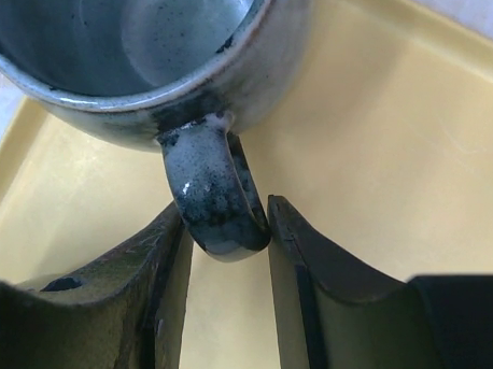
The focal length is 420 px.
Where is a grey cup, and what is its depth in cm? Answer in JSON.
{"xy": [142, 8], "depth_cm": 15.0}
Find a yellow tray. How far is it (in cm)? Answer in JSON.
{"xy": [427, 147], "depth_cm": 17.1}
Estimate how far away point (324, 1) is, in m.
0.175
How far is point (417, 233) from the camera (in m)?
0.171
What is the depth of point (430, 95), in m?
0.171
